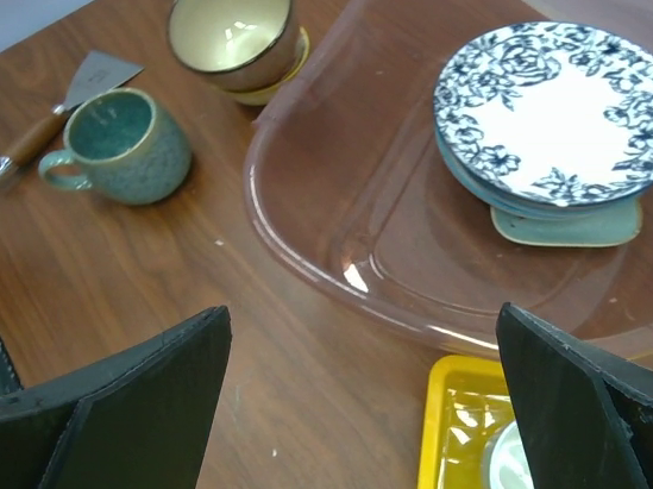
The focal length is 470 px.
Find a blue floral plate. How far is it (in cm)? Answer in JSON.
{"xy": [559, 112], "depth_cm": 42.7}
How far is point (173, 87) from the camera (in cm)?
57.8
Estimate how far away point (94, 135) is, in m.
0.478
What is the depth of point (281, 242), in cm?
29.7
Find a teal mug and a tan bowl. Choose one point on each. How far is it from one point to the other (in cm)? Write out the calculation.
Teal mug: pixel (144, 144), depth ~ 43.9 cm
Tan bowl: pixel (233, 26), depth ~ 48.0 cm
Difference in the image plane ~ 15.1 cm
Depth difference = 48.0 - 43.9 = 4.1 cm
Straight-line distance = sqrt(difference in the image plane**2 + depth difference**2) = sqrt(15.1**2 + 4.1**2) = 15.6 cm
